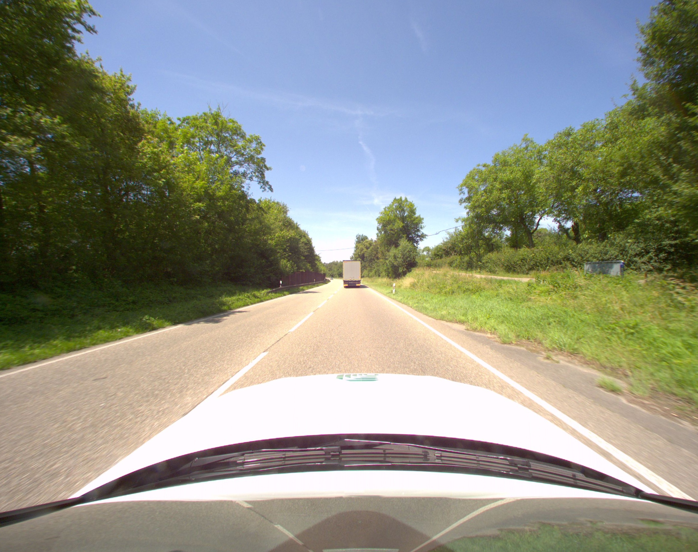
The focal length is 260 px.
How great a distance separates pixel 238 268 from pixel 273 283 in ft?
23.4

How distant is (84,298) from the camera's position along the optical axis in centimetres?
955

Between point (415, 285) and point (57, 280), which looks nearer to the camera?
point (57, 280)

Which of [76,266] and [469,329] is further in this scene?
[76,266]

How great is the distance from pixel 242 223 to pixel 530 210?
2782 cm

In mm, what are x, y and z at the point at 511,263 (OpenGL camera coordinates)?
(14604, 988, -24175)

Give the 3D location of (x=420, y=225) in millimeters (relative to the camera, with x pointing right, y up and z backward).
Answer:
(12331, 8962, -48583)

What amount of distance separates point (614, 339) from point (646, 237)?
17794 mm

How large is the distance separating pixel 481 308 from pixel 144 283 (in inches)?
617

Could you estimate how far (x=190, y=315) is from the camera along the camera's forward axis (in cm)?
1027

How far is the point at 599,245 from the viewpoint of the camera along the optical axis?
701 inches

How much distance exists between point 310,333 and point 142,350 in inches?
146

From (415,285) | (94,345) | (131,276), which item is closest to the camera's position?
(94,345)

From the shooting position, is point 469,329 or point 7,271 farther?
point 7,271

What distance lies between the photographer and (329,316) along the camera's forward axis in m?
10.3

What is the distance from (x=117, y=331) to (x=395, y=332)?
25.1 ft

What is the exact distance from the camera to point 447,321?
8.76m

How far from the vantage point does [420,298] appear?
46.1 ft

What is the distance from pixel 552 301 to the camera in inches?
300

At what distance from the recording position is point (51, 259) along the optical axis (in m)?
10.9

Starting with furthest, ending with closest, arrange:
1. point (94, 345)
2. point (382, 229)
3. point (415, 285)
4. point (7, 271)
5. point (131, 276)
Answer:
point (382, 229) → point (415, 285) → point (131, 276) → point (7, 271) → point (94, 345)

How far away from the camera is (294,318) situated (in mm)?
9676

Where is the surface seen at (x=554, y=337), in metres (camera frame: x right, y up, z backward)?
(4.26, -1.33, -5.55)
